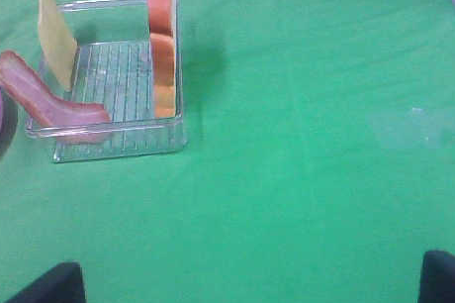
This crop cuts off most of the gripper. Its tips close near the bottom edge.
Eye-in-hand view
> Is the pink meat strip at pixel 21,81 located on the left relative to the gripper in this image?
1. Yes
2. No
1. Yes
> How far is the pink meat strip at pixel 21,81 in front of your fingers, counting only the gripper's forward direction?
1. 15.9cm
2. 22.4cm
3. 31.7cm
3. 31.7cm
